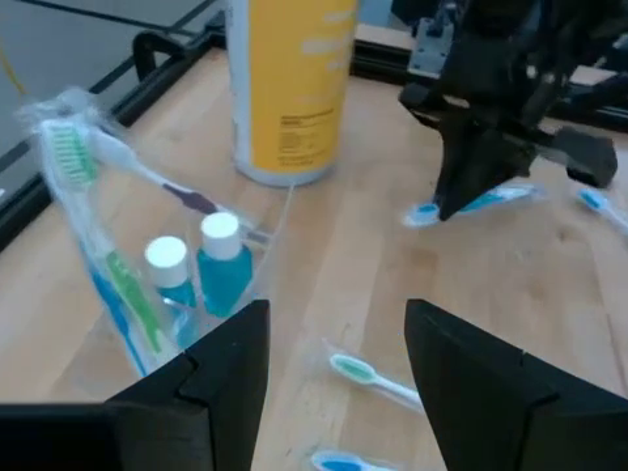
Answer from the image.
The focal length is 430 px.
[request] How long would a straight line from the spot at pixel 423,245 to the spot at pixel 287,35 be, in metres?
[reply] 0.206
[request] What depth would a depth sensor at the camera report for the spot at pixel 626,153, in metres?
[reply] 0.504
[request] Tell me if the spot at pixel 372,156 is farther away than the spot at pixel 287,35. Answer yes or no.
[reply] yes
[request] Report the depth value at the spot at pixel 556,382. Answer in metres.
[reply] 0.065
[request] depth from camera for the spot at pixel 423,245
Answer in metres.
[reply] 0.380
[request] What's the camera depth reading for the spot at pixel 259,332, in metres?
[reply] 0.088
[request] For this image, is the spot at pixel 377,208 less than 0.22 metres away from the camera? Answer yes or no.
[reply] no
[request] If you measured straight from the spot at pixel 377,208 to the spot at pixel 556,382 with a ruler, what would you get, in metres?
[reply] 0.345
